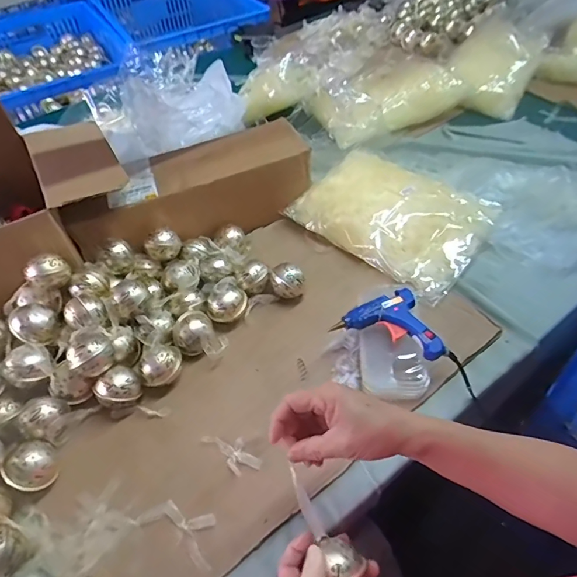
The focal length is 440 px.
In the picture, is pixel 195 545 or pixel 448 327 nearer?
pixel 195 545

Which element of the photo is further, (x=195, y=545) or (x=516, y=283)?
(x=516, y=283)

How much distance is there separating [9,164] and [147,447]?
54.1 cm

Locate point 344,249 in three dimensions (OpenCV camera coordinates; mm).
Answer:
(94, -66, 752)

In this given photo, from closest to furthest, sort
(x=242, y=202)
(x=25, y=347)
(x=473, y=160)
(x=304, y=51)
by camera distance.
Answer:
(x=25, y=347) < (x=242, y=202) < (x=473, y=160) < (x=304, y=51)

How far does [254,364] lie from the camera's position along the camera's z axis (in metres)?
0.626

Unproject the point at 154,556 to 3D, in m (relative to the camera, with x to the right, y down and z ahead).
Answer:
(-0.142, 0.285, 0.472)

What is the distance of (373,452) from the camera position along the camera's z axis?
0.387 meters

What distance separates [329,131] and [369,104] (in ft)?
0.363

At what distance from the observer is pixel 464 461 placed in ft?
1.283

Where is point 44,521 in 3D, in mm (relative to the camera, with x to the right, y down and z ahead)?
(-277, 264, 503)

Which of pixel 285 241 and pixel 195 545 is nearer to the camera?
pixel 195 545

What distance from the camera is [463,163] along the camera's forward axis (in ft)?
3.097

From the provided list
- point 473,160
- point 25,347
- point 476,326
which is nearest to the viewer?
point 25,347

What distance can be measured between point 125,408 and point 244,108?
2.372 ft

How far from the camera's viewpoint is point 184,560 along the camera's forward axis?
47.1 cm

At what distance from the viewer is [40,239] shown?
1.984 ft

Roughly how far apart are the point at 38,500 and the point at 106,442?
91 mm

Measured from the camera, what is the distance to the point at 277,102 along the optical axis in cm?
101.3

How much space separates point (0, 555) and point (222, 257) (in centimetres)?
44.6

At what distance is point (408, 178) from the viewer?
2.568ft

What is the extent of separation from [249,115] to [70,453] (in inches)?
31.13

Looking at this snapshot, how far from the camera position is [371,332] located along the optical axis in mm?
606
